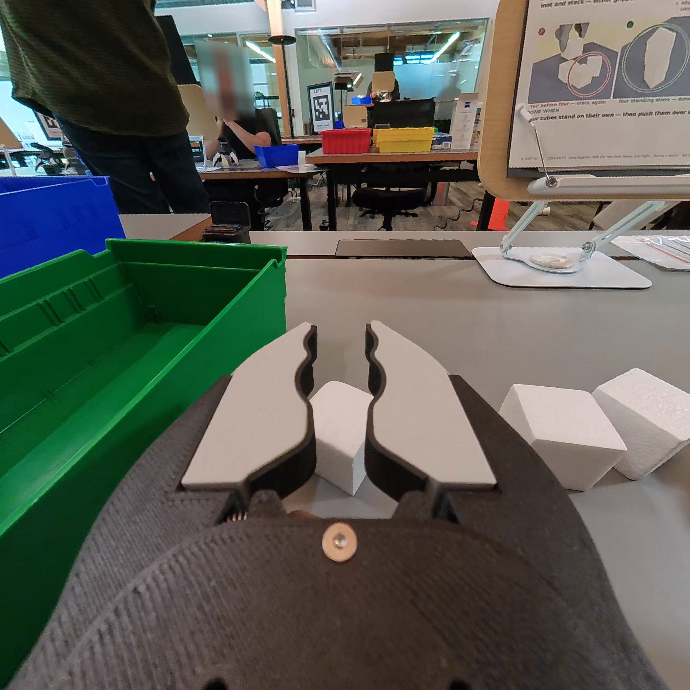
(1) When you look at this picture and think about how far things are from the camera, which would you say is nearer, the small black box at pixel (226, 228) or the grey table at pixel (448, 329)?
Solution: The grey table
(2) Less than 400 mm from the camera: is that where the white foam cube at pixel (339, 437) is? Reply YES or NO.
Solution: YES
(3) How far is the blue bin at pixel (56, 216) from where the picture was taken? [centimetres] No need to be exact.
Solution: 38 cm
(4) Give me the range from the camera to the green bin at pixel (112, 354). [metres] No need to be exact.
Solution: 0.32 m
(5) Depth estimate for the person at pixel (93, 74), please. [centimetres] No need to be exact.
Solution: 92 cm
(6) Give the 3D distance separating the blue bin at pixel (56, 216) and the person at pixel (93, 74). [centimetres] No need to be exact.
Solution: 97 cm
